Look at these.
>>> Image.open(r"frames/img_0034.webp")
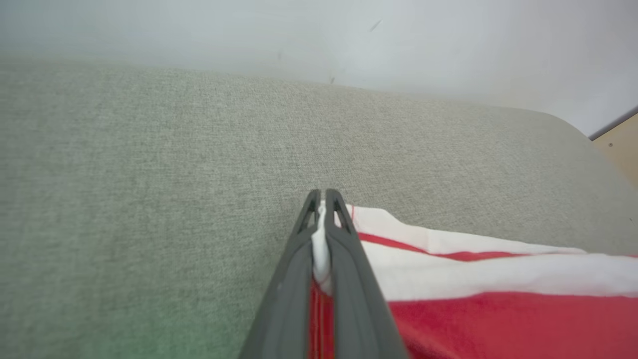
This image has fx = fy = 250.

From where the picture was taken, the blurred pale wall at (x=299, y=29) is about 30.4 centimeters away.
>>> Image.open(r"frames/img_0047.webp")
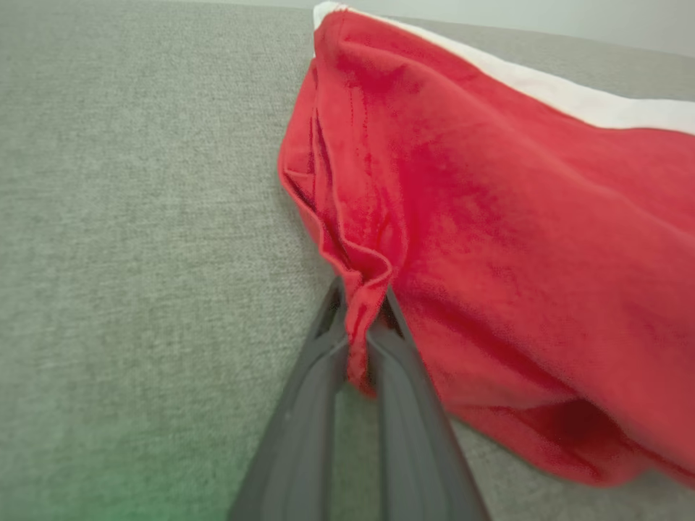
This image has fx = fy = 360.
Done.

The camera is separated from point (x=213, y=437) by 7.7 centimeters.
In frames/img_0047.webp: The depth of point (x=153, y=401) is 7.9 centimeters.
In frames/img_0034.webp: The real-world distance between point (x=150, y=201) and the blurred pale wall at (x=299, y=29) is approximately 28.4 centimeters.
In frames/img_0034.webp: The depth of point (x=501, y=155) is 22.5 centimeters.
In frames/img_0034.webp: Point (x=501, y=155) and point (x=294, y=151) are 20.4 centimeters apart.
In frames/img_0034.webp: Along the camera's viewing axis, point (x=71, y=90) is 12.5 centimeters out.
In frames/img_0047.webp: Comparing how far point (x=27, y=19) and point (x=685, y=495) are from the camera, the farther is point (x=27, y=19).
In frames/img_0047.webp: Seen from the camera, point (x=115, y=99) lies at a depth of 12.7 centimeters.
